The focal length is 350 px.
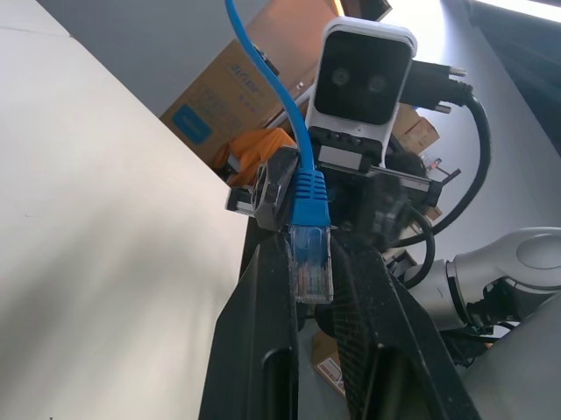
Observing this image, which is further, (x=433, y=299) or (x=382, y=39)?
(x=433, y=299)

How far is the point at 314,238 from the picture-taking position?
3.82 inches

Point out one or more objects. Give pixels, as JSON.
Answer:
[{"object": "blue cable", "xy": [309, 197]}]

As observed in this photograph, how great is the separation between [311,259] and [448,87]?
0.12 metres

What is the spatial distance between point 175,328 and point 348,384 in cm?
24.4

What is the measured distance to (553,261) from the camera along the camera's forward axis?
25.8cm

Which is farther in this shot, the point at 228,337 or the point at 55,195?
the point at 55,195

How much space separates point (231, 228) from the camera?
0.50 meters

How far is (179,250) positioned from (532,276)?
315mm

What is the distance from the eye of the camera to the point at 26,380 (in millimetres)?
177

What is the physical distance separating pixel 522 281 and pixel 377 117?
0.20 m

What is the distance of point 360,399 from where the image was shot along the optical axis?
0.06 metres

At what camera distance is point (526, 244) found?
0.887 ft

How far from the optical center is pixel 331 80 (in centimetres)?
16.3

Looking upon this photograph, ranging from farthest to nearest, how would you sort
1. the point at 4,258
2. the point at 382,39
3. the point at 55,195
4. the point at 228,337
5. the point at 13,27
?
1. the point at 13,27
2. the point at 55,195
3. the point at 4,258
4. the point at 382,39
5. the point at 228,337

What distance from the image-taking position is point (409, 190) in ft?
0.53

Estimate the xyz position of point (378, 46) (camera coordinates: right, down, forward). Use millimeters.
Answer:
(42, -71, 148)

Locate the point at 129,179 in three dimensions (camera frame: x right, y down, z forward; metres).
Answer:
(-0.164, -0.035, 0.374)
